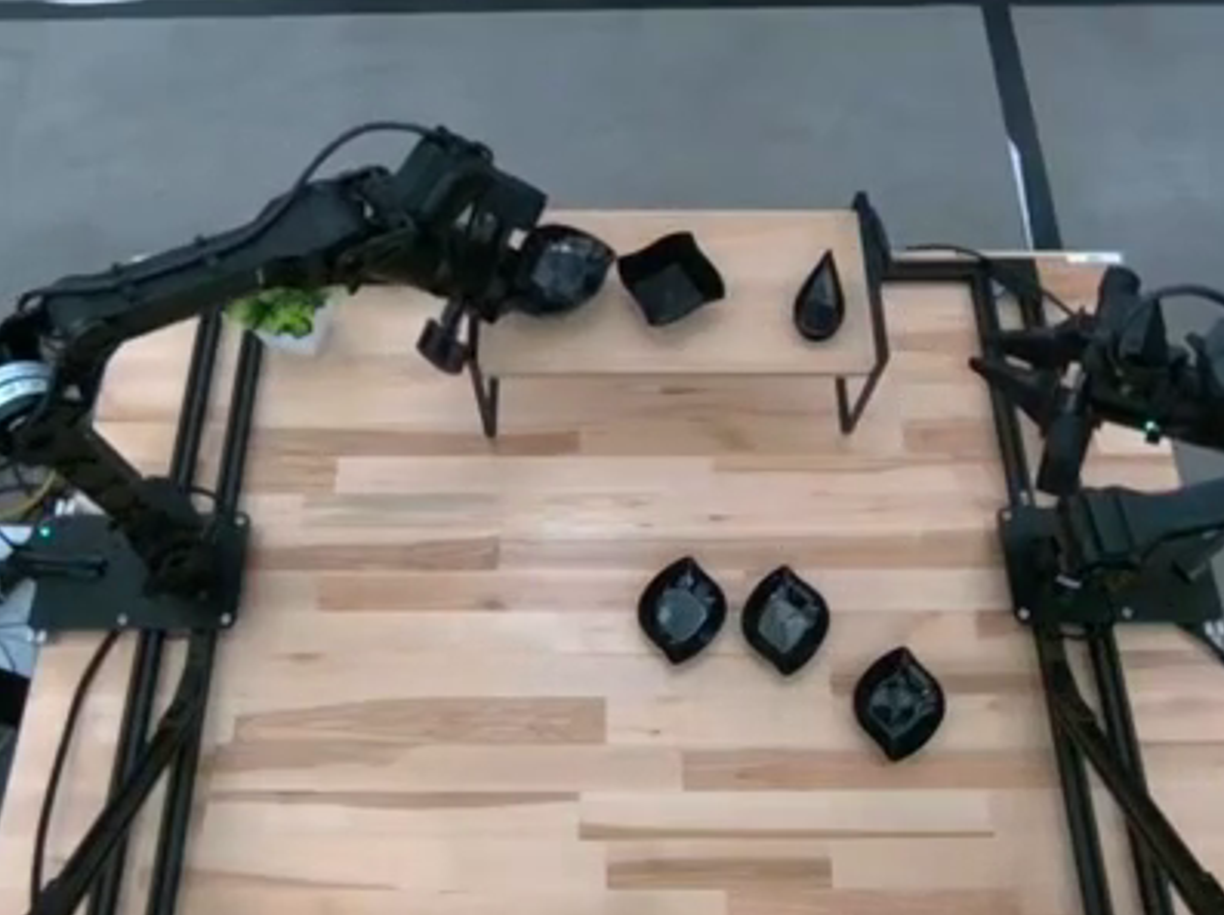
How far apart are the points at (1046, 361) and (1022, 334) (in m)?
0.035
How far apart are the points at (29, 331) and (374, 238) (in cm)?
25.6
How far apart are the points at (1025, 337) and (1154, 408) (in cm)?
10.7
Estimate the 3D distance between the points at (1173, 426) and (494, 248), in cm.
56.4
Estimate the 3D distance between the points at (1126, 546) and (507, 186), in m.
0.643
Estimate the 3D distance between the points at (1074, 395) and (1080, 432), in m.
0.051
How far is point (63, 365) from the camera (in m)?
0.666
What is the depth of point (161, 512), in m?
0.887
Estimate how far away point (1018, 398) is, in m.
0.757
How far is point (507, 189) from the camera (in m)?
0.872
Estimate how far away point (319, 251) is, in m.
0.727
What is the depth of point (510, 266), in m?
0.901
